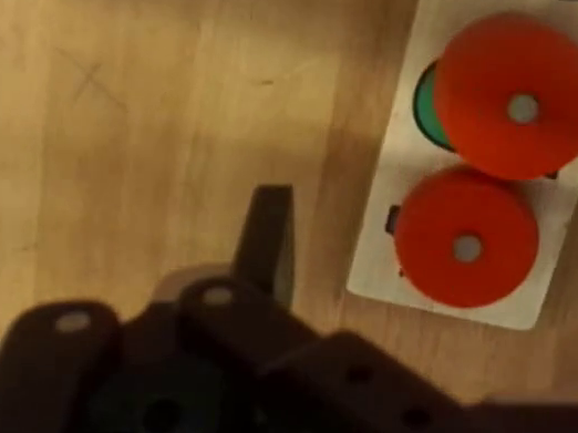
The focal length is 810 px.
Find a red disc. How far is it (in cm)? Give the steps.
Pixel: (467, 228)
Edges: (397, 213), (532, 265)
Size in pixels = √((532 - 397)² + (265 - 213)²) = 145 px
True size ≈ 3.6 cm
Depth = focal length · true size / size in pixels = 810 · 3.6 / 145 = 20.1 cm
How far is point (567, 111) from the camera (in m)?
0.184
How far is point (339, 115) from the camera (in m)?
0.218
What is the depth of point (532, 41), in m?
0.182
